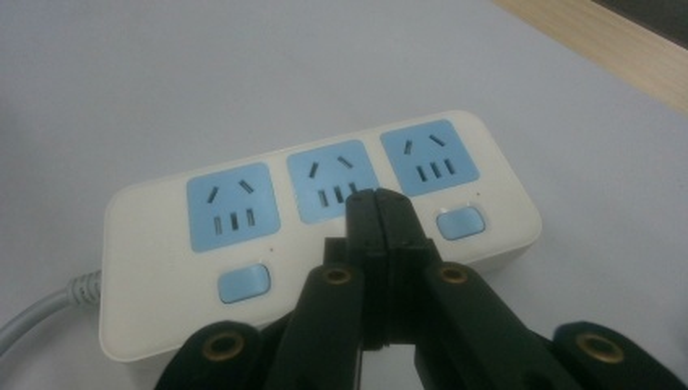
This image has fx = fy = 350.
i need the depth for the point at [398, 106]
Around 204 millimeters
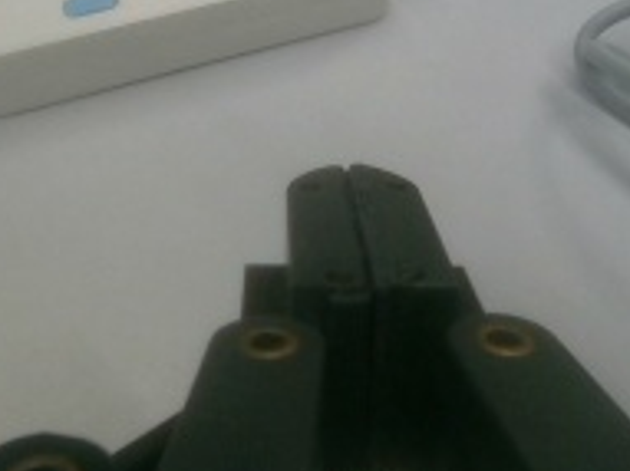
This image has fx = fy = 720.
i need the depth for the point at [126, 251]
Around 222 millimeters
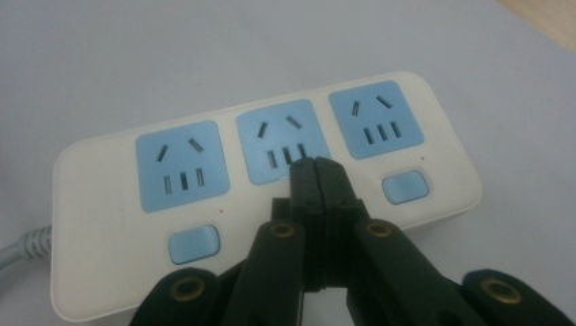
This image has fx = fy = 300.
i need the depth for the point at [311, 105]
Around 131 millimeters
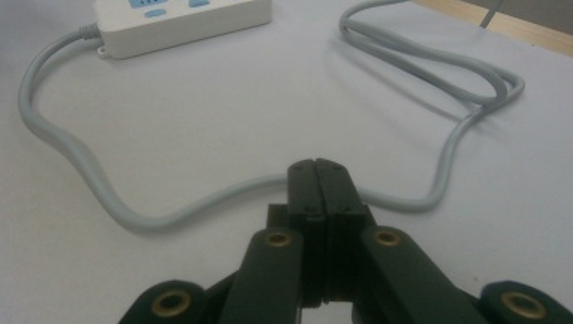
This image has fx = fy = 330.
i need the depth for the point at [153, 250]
Around 186 millimeters
